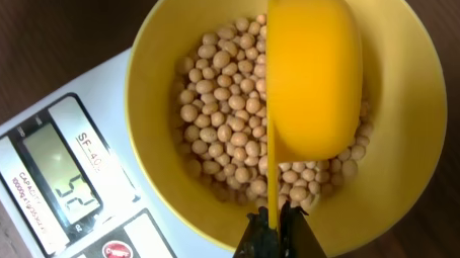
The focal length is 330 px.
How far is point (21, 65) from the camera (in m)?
0.19
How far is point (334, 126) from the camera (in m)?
0.10
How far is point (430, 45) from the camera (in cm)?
12.9
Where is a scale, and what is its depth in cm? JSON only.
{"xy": [121, 256], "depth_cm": 16.5}
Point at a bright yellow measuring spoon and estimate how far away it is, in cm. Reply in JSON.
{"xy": [314, 64], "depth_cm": 9.7}
